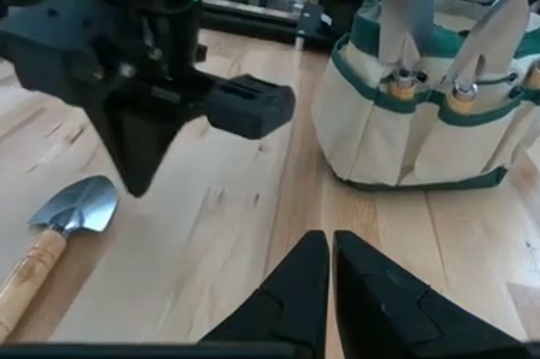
> In the camera image, if the gripper moves a little to the left, is it moving toward or away from the silver blade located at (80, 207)?
Toward.
> Suppose the silver blade is slid to the right in the camera's view while the gripper stays still. Relative to the gripper, is the silver blade moving away from it or toward it?
Toward it.
